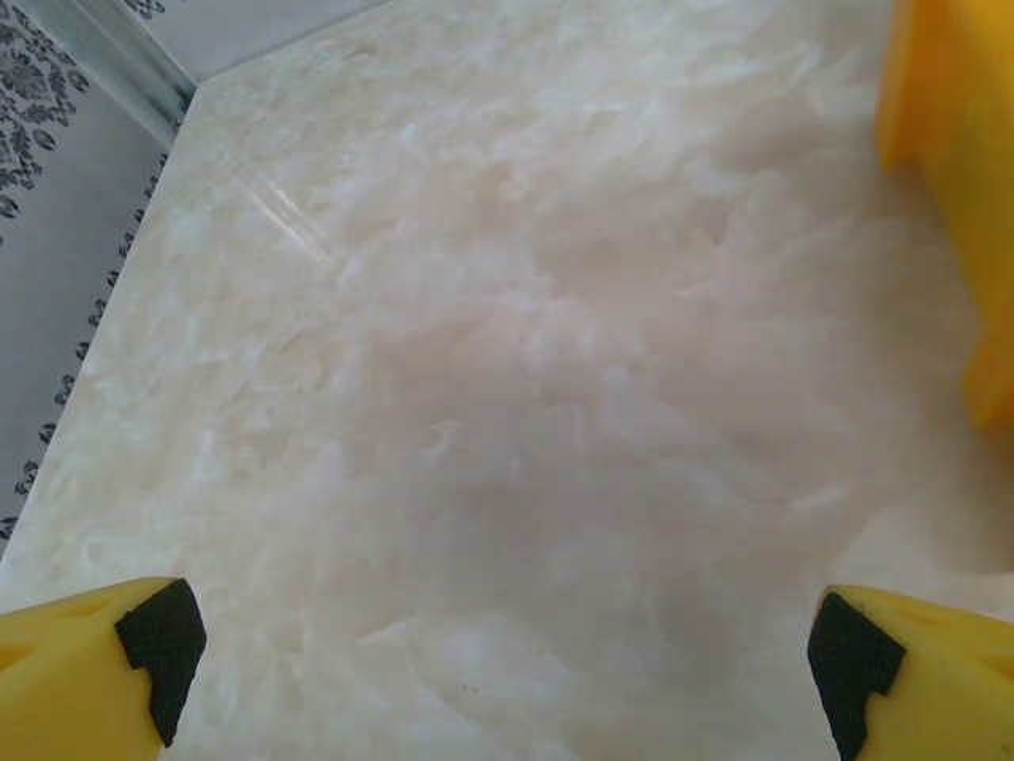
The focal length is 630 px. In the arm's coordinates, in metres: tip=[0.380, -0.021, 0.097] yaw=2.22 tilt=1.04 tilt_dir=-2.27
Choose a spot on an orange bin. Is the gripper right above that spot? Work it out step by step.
Orange bin: at (945, 119)
Going straight down, the gripper lands at: (617, 677)
Error right in the picture: about 0.107 m
Error up in the picture: about 0.123 m
Picture right, in the arm's axes = (cos(yaw), sin(yaw)) = (cos(2.22), sin(2.22)) = (-0.605, 0.797)
Picture up, in the arm's axes = (-sin(yaw), cos(yaw)) = (-0.797, -0.605)
Move = error right * picture right + error up * picture up = 0.107 * (-0.605, 0.797) + 0.123 * (-0.797, -0.605) = (-0.163, 0.011) m
Goal = tip + move = (0.380, -0.021) + (-0.163, 0.011) = (0.217, -0.010) m
Length of the move = sqrt((-0.163)^2 + 0.011^2) = 0.163 m
Lined up (within 0.02 m)? 0.163 >= 0.02, so no
